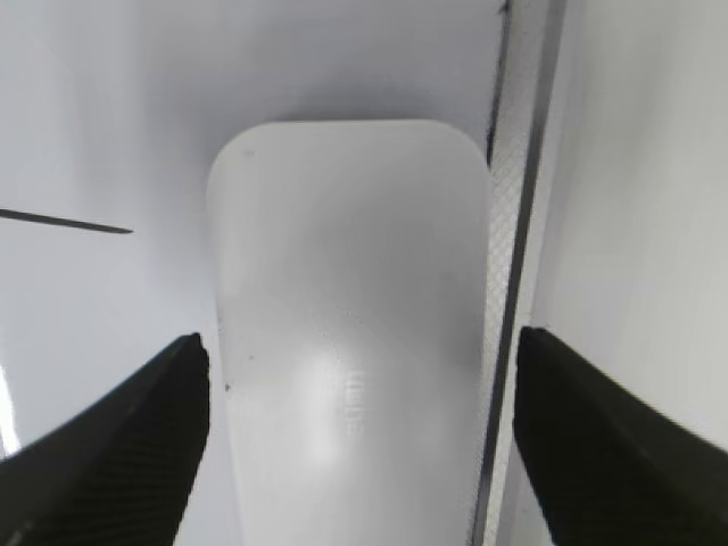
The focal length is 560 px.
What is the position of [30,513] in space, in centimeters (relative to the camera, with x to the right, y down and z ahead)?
(-3.7, 2.9, 6.2)

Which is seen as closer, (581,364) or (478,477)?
(581,364)

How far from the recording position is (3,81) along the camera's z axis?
0.147 metres

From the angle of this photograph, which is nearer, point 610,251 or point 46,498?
point 46,498

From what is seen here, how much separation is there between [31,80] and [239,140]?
0.187 ft

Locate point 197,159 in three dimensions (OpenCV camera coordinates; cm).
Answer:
(-4.7, -2.6, 15.5)

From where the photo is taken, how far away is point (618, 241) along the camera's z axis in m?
0.170

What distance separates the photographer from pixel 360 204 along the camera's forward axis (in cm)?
15.3

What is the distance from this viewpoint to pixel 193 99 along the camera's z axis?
150mm

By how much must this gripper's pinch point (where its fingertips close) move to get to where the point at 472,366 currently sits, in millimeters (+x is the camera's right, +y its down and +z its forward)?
(34, 10, 54)

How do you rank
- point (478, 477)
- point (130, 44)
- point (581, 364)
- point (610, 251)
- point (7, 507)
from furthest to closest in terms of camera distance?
point (478, 477) > point (610, 251) > point (130, 44) > point (581, 364) > point (7, 507)

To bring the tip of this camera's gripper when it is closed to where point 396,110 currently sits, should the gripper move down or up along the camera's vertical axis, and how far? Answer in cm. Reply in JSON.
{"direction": "up", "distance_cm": 6.4}

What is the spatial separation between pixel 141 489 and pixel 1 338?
0.117m

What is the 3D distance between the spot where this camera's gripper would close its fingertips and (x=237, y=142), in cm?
6.8

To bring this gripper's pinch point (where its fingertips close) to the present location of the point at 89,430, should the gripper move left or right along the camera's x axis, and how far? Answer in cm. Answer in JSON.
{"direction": "left", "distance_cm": 3.9}

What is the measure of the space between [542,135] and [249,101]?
3.22 inches

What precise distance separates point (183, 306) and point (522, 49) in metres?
0.122

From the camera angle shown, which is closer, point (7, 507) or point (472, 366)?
point (7, 507)

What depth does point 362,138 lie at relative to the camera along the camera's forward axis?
0.147m

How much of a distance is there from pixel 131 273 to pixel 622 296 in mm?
151

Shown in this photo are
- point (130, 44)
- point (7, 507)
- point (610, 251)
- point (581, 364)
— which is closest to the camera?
point (7, 507)

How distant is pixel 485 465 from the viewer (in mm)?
199

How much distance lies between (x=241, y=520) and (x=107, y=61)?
0.153 metres

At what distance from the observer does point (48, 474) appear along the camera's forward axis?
0.071 meters

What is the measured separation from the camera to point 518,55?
0.151m

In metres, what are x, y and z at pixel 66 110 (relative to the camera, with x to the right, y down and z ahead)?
(-0.080, -0.038, 0.150)

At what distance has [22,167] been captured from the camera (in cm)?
15.5
